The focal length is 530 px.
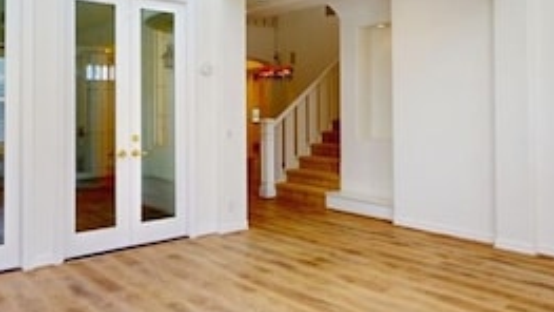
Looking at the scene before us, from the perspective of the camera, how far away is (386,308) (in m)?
3.79

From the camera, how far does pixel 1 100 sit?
4570mm

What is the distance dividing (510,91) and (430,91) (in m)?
1.03

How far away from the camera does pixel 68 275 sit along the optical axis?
4616mm

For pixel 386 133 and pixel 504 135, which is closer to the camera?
pixel 504 135

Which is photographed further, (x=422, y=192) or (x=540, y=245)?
(x=422, y=192)

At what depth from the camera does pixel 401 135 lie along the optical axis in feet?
20.8

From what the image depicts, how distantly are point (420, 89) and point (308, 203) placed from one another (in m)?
2.65

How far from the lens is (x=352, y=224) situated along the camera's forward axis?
21.4ft

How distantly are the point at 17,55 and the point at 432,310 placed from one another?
12.7ft

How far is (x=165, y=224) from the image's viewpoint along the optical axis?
18.7 ft

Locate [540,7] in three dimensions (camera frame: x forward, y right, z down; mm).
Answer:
(4859, 2495, -1414)

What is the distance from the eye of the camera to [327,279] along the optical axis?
444cm

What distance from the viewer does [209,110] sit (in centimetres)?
583

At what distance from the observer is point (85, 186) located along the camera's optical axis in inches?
202

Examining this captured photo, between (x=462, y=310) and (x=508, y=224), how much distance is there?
187cm

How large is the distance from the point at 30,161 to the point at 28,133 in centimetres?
24

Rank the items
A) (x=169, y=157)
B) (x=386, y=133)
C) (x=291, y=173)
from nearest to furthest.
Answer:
(x=169, y=157) < (x=386, y=133) < (x=291, y=173)

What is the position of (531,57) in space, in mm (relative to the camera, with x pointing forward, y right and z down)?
(4919, 2420, -940)

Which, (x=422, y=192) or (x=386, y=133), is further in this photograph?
(x=386, y=133)

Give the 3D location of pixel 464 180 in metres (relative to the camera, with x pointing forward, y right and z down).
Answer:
(5.73, 2.02, 0.24)

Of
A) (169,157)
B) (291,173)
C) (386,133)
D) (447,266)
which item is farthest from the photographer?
(291,173)

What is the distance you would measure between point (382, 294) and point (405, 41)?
325 centimetres
